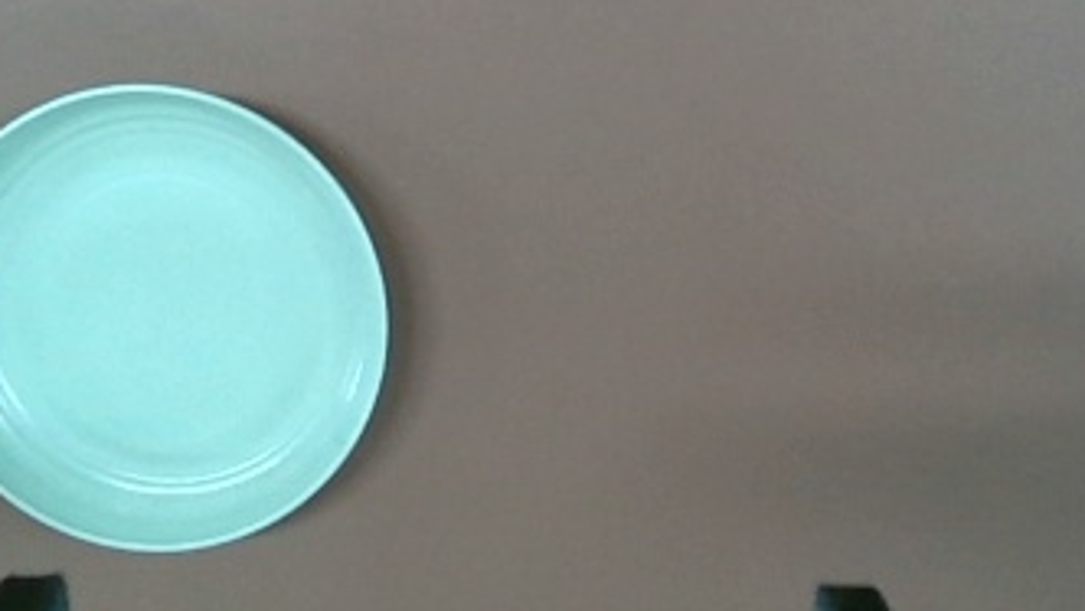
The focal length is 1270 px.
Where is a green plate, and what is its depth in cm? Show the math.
Position in the image: (148, 285)
Opposite edges: (150, 86), (150, 550)
Size in the image = 550 - 86 = 464 px
Actual size ~ 19.9 cm
Depth = focal length * actual size / size in the image = 1270 * 19.9 / 464 = 54.5 cm
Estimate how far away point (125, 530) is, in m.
0.54
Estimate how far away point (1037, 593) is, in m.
0.56
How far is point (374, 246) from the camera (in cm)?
54.5
